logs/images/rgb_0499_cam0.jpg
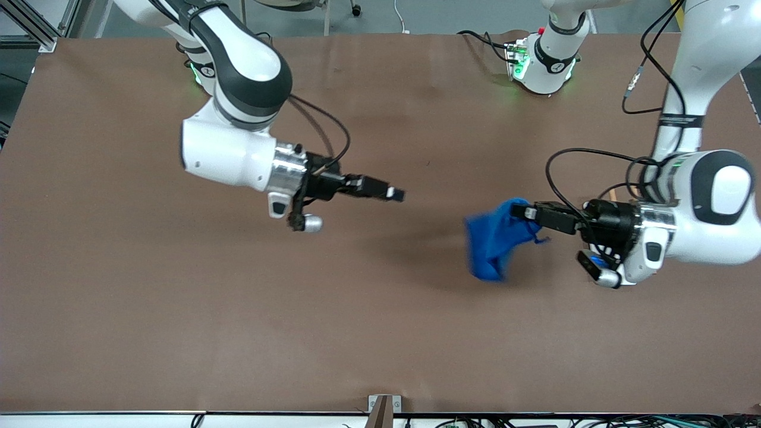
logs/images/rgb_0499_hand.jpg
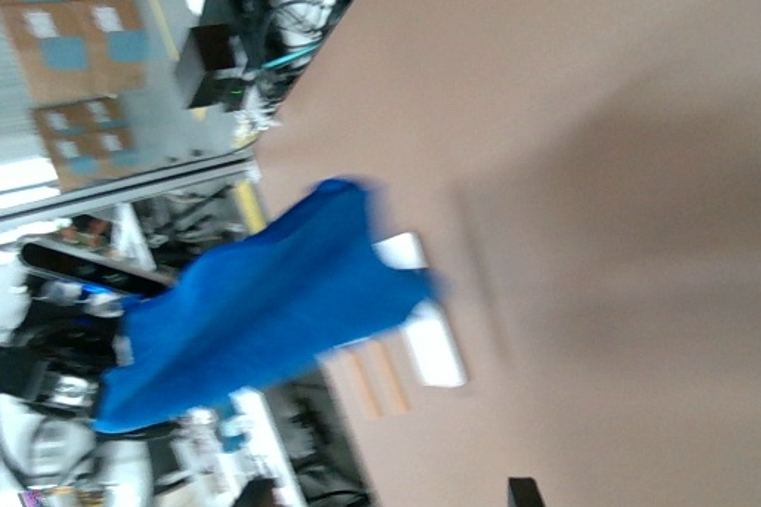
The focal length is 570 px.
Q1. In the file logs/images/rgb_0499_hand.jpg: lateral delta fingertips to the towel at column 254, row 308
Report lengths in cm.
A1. left 7.1

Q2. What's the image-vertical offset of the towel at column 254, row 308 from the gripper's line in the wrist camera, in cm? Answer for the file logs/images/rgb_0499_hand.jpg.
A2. up 4.0

